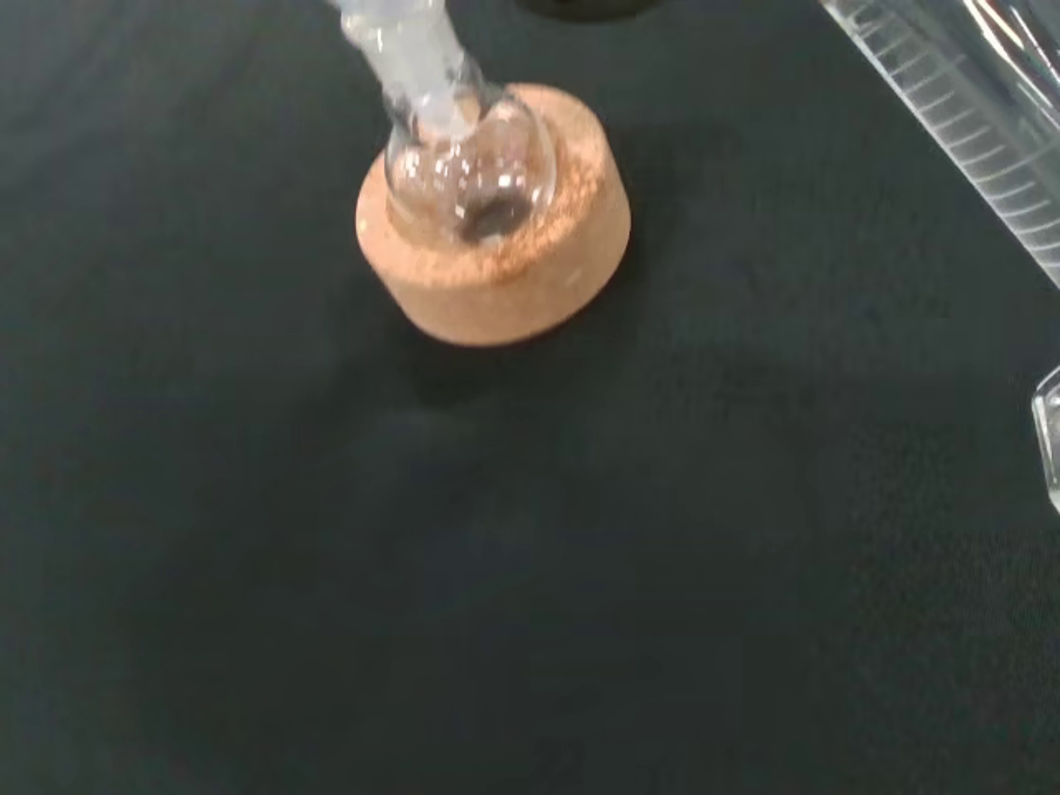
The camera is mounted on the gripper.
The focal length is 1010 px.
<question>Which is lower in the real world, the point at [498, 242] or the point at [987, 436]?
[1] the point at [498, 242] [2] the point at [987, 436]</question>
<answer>[2] the point at [987, 436]</answer>
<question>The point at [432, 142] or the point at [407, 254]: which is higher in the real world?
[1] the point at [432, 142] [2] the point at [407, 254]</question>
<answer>[1] the point at [432, 142]</answer>
